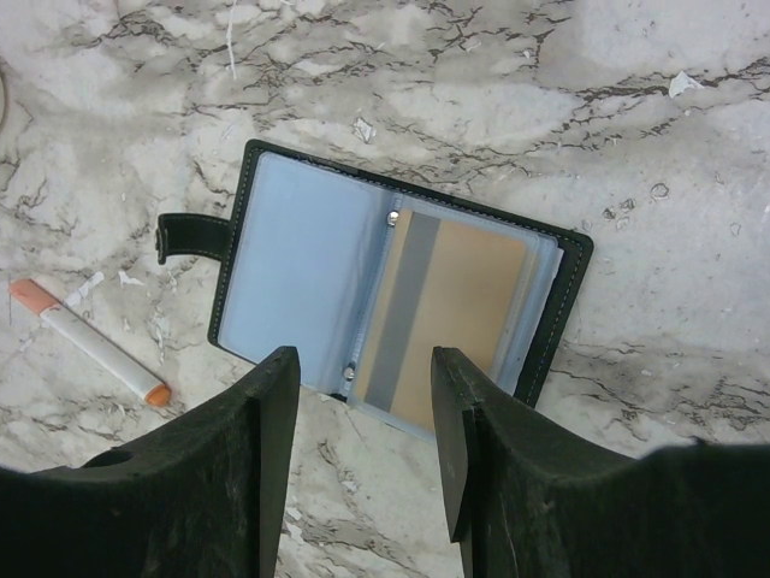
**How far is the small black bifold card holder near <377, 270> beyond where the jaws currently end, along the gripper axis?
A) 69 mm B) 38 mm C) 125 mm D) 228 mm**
A

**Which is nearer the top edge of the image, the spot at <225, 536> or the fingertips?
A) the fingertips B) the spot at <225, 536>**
A

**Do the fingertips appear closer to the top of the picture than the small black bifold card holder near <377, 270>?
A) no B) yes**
A

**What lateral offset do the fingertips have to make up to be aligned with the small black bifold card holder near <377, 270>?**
2 mm right

